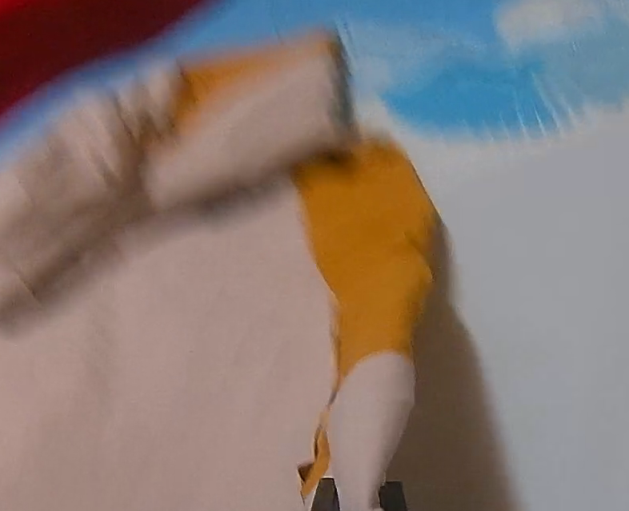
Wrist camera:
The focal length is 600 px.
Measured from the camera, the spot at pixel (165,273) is 0.460 metres away.
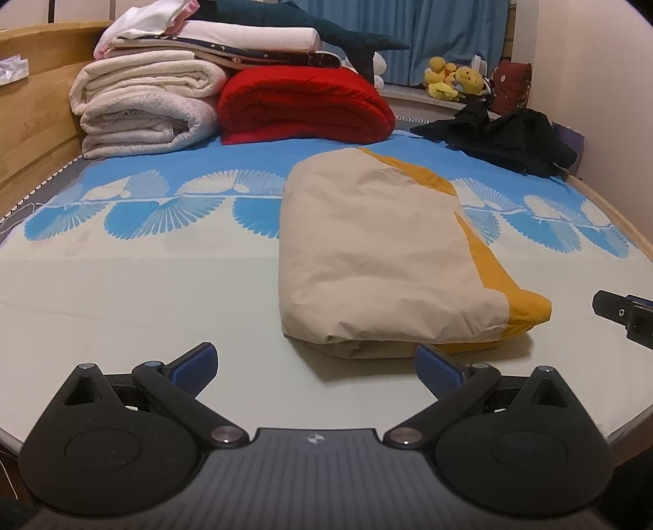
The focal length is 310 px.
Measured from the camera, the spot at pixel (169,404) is 0.068 metres away.
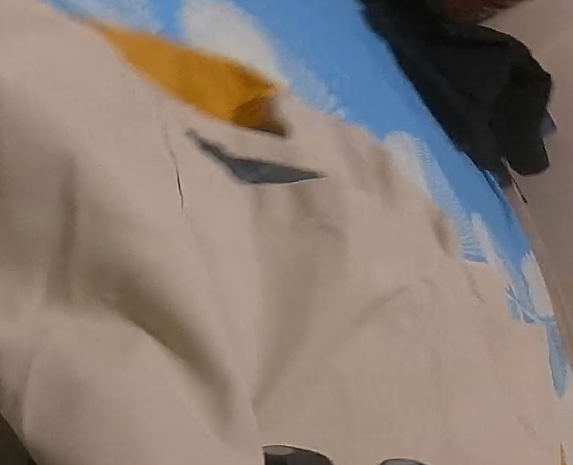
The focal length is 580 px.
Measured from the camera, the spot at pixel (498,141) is 1.225 metres away.
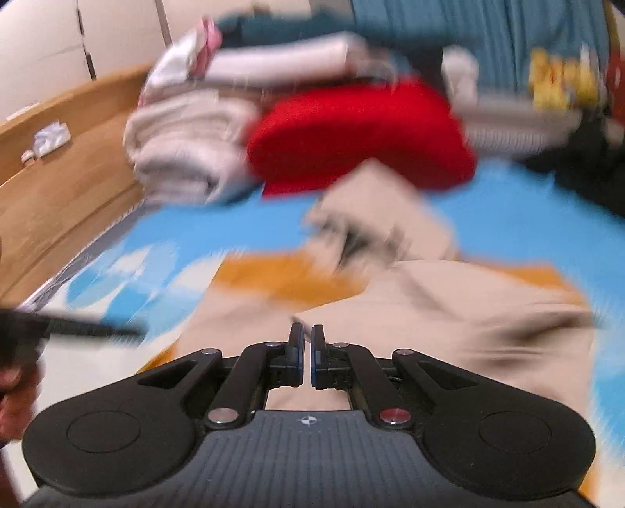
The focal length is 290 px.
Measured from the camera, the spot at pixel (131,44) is 0.923 metres away.
